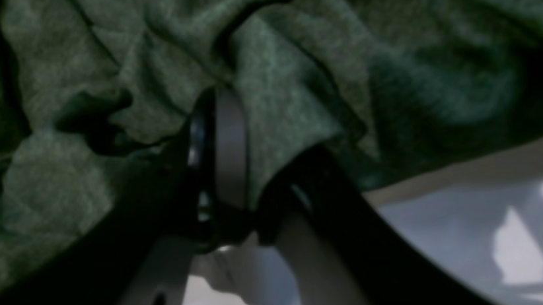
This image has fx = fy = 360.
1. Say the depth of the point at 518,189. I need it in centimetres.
Seen from the camera, the point at 518,189 lies at a depth of 10.8 centimetres.
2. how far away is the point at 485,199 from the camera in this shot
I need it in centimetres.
The point at 485,199 is at a depth of 11.1 centimetres.
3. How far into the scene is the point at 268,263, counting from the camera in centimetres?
From the lens, the point at 268,263 is about 13.2 centimetres away.
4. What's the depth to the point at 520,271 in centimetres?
The estimated depth of the point at 520,271 from the camera is 11.5 centimetres.
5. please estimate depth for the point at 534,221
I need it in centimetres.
The picture puts the point at 534,221 at a depth of 11.0 centimetres.
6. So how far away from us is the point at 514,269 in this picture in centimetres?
The camera sees the point at 514,269 at a depth of 11.5 centimetres.
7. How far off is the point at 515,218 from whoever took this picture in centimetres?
From the lens, the point at 515,218 is about 11.1 centimetres away.
